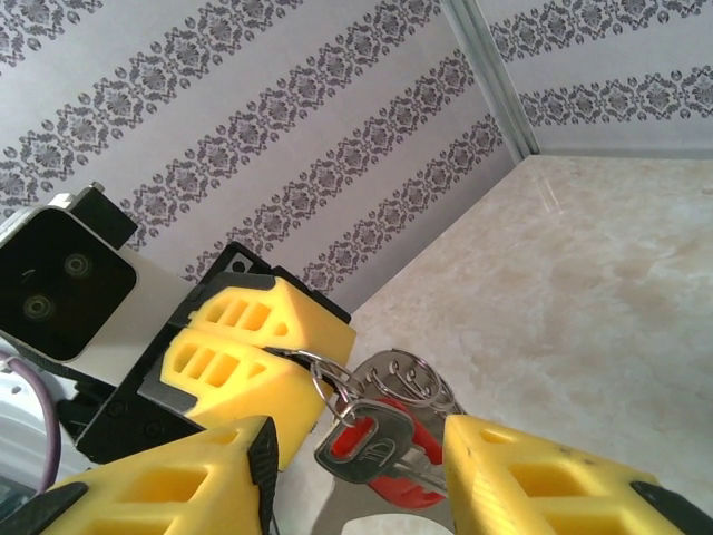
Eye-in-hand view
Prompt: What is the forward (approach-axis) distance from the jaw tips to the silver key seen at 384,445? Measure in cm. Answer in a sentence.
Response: The forward distance from the fingertips along the gripper's axis to the silver key seen at 384,445 is 2 centimetres.

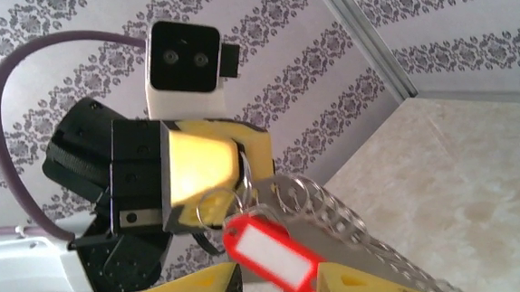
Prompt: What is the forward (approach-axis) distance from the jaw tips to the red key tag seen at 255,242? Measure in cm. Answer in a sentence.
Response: The forward distance from the fingertips along the gripper's axis to the red key tag seen at 255,242 is 4 centimetres.

